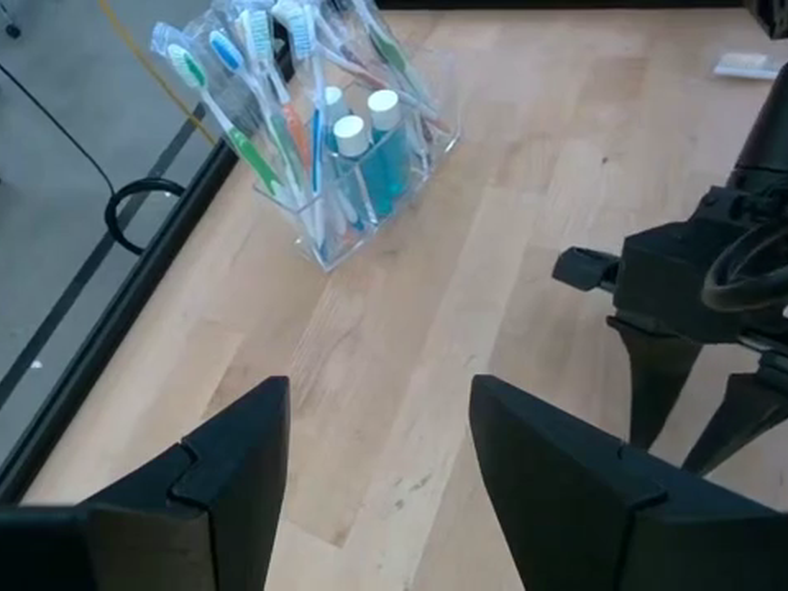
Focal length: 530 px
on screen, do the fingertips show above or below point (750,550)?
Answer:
Above.
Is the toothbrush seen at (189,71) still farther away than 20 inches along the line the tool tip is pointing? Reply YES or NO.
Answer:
NO.
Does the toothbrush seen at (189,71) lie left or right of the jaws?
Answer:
Left.
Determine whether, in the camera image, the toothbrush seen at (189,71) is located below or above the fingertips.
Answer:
Above.
